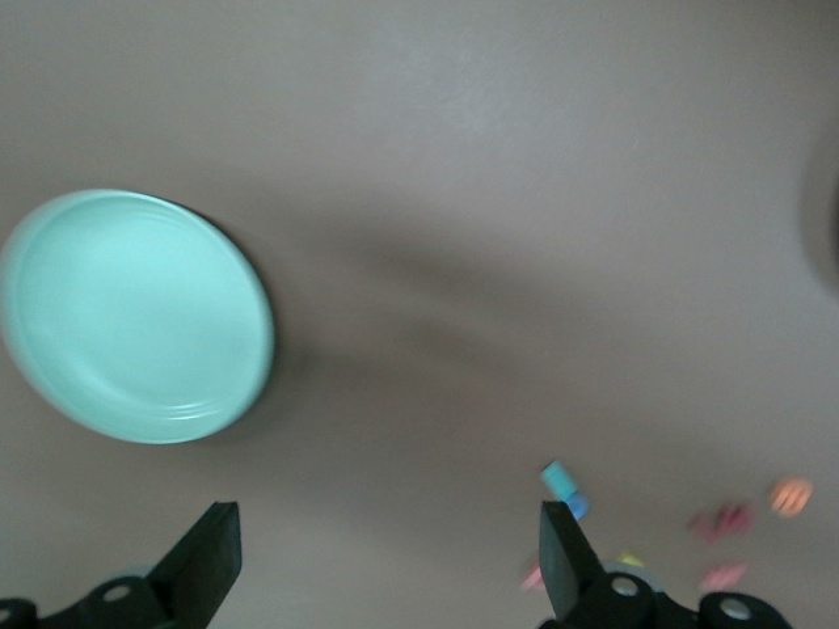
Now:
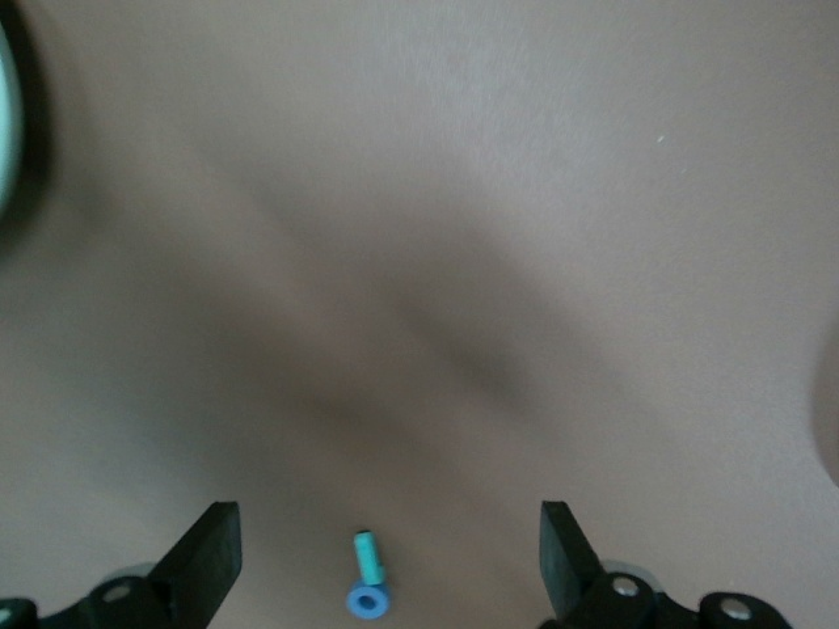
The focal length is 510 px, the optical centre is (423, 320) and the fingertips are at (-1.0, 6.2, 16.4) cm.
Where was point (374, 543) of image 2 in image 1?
[562, 466]
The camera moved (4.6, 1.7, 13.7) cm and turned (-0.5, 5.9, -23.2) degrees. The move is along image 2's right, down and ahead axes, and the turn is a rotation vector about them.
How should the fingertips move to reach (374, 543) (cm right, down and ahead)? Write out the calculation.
Match in image 1: (562, 466)
Lens distortion: small
Without the rotation = (562, 466) rotated by (0.5, -5.9, 23.2) degrees = (442, 491)
Shift in x = 442 − 374 = 68 px
Pixels from centre = 442 − 423 = 19 px
Depth = (focal length × move right − pixels from centre × move ahead) / shift = (510 × 4.6 − 19 × 13.7) / 68 = (2346 − 260.3) / 68 = 2085.7 / 68 = 30.7 cm
Right of the camera = (x − centre x) × depth / focal length = (374 − 423) × 30.7 / 510 = -2.9 cm
Down from the camera = (y − centre y) × depth / focal length = (543 − 320) × 30.7 / 510 = 13.4 cm
From the fingertips = (right, down, depth) − fingertips = (-2.9, 13.4, 30.7) − (-1.0, 6.2, 16.4) = (-1.9, 7.2, 14.3) cm
Between the fingers? no
